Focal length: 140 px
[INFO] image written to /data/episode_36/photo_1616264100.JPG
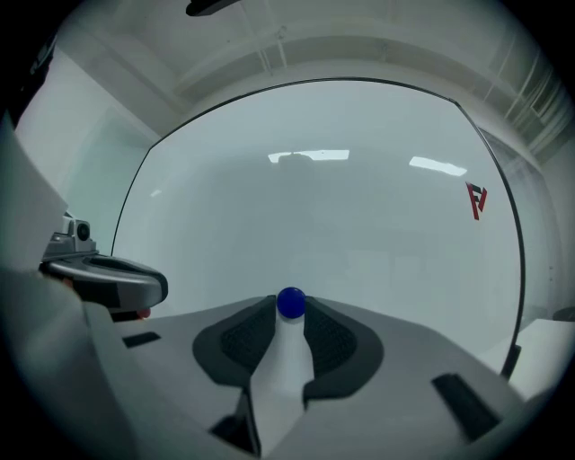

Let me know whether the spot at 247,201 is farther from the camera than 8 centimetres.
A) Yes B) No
A
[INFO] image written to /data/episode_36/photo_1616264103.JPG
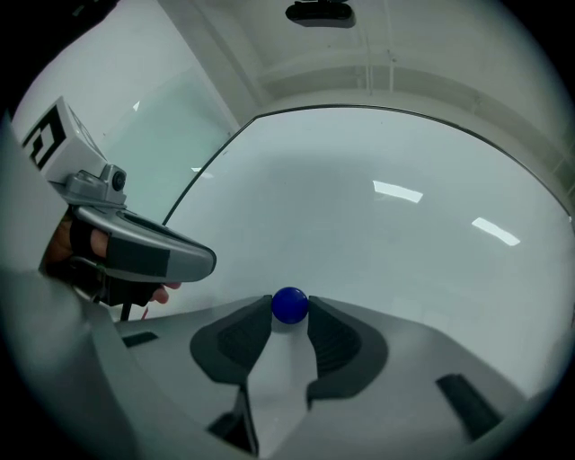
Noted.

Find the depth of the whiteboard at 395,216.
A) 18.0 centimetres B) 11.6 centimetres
B
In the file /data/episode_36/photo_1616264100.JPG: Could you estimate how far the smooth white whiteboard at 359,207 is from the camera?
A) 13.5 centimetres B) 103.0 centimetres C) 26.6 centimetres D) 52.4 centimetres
A
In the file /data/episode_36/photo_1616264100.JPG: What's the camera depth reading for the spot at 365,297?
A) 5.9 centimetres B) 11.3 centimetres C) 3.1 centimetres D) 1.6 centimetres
B
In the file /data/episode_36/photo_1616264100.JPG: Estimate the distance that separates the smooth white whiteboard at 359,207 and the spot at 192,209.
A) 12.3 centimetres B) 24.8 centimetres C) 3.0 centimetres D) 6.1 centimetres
B
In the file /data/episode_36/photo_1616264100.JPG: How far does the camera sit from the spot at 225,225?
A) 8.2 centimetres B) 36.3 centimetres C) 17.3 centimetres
C
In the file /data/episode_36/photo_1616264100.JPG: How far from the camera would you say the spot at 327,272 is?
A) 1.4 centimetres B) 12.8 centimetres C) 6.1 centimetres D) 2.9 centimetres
B
